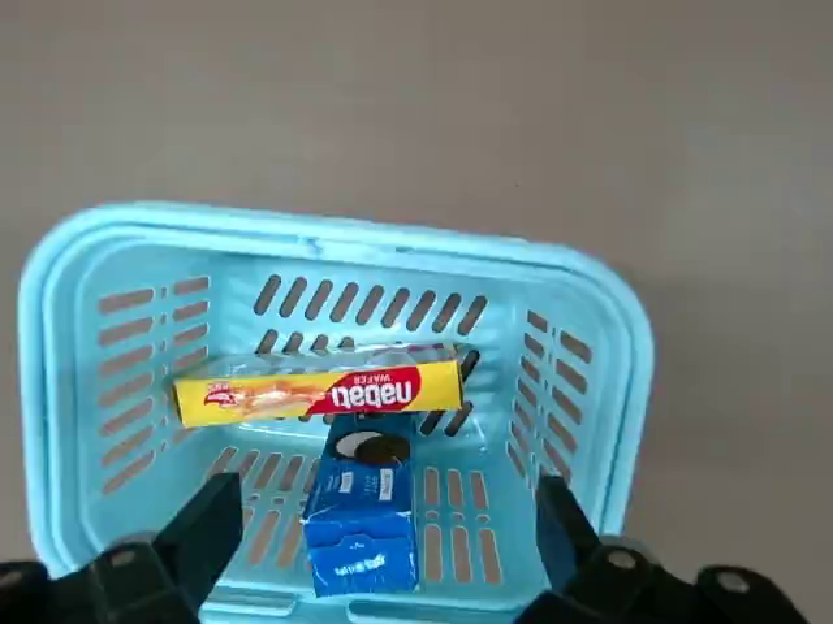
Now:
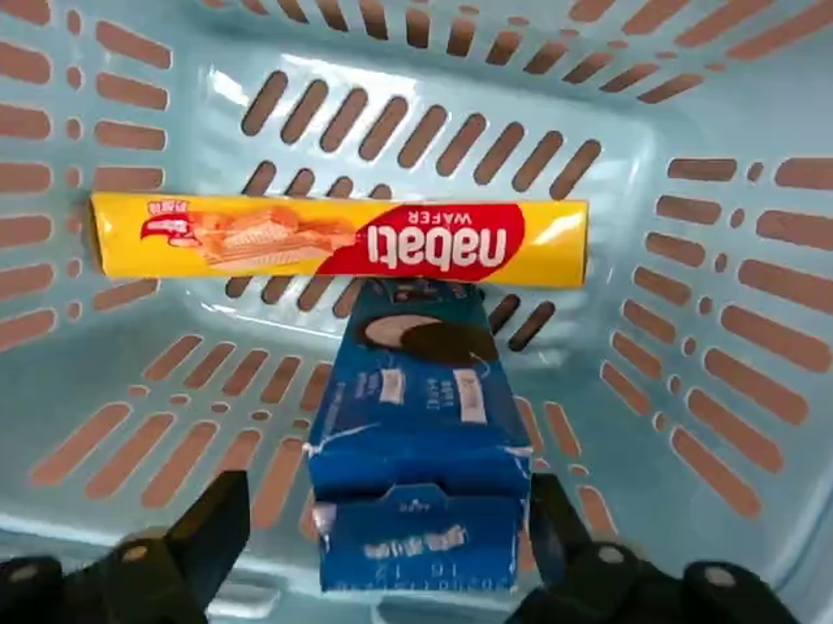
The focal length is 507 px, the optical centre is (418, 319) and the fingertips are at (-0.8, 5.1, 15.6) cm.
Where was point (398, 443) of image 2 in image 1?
[345, 515]
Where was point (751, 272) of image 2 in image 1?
[555, 393]
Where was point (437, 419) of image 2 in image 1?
[366, 500]
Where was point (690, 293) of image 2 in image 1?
[537, 400]
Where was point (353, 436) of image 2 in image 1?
[324, 513]
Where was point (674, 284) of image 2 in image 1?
[531, 393]
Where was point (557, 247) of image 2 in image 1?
[442, 388]
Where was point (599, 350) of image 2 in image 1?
[505, 433]
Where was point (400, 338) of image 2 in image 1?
[354, 451]
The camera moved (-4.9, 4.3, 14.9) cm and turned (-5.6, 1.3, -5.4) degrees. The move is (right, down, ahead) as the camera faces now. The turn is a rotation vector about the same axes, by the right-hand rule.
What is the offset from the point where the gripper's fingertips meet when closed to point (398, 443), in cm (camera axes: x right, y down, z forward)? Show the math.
Same point in image 1: (345, 515)
Lens distortion: small
Corrected for the turn = (345, 515) rotated by (5.6, -1.3, 5.4) degrees = (320, 453)
Shift in x = 320 - 398 = -78 px
Pixels from centre = 320 - 418 = -98 px
Depth = (focal length × move right - pixels from centre × move ahead) / shift = (507 × (-4.9) - (-98) × 14.9) / (-78) = (-2484.3 - (-1460.2)) / (-78) = -1024.1 / (-78) = 13.1 cm
Right of the camera = (x - centre x) × depth / focal length = (398 - 418) × 13.1 / 507 = -0.5 cm
Down from the camera = (y - centre y) × depth / focal length = (443 - 319) × 13.1 / 507 = 3.2 cm
From the fingertips = (right, down, depth) - fingertips = (-0.5, 3.2, 13.1) - (-0.8, 5.1, 15.6) = (0.3, -1.9, -2.5) cm
Is that point where the fingertips would close? no
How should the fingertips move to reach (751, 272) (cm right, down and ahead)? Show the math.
Same point in image 1: (555, 393)
Lens distortion: small
Corrected for the turn = (555, 393) rotated by (5.6, -1.3, 5.4) degrees = (536, 355)
Shift in x = 536 - 751 = -215 px
Pixels from centre = 536 - 418 = 118 px
Depth = (focal length × move right - pixels from centre × move ahead) / shift = (507 × (-4.9) - 118 × 14.9) / (-215) = (-2484.3 - 1758.2) / (-215) = -4242.5 / (-215) = 19.7 cm
Right of the camera ≈ 13.1 cm
Down from the camera ≈ -1.8 cm
From the fingertips = (right, down, depth) - fingertips = (13.1, -1.8, 19.7) - (-0.8, 5.1, 15.6) = (13.9, -6.9, 4.1) cm
Is that point where the fingertips would close? no
